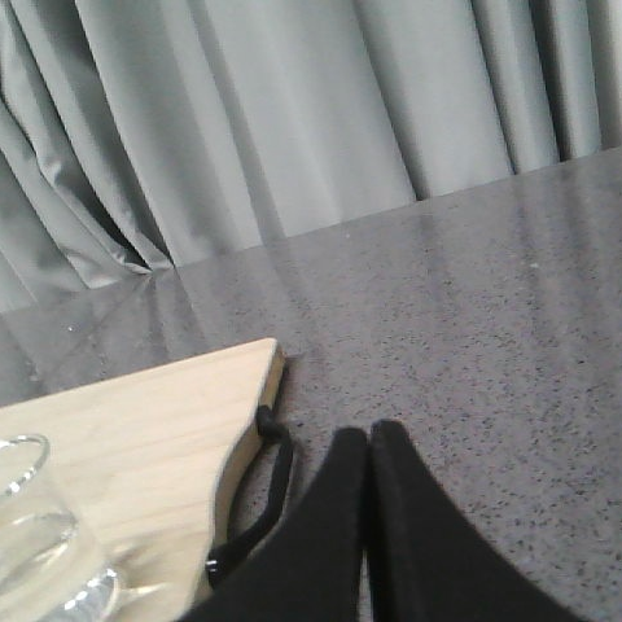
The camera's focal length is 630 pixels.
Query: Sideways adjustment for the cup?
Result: Left: 4.4in
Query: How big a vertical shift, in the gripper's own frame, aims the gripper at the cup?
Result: Down: 3.3in
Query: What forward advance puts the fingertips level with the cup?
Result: 2.6in
